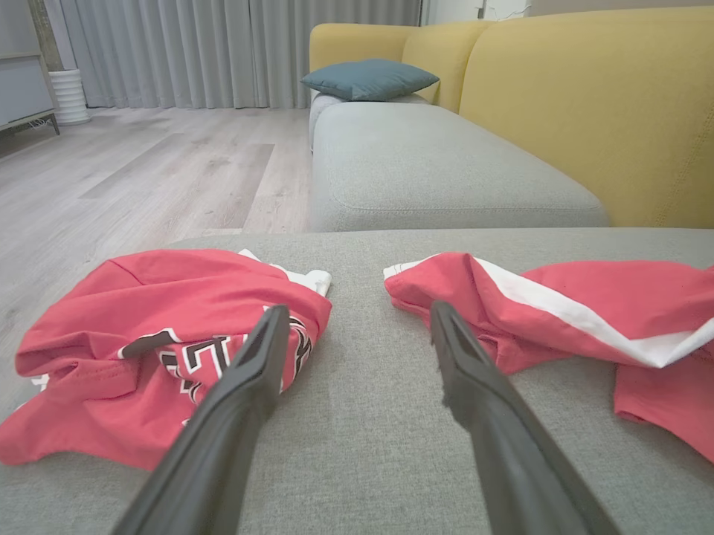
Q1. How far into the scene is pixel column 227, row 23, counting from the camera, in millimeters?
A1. 3138 mm.

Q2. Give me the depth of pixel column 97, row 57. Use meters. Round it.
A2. 3.16 m.

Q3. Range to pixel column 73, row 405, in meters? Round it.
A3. 0.19 m.

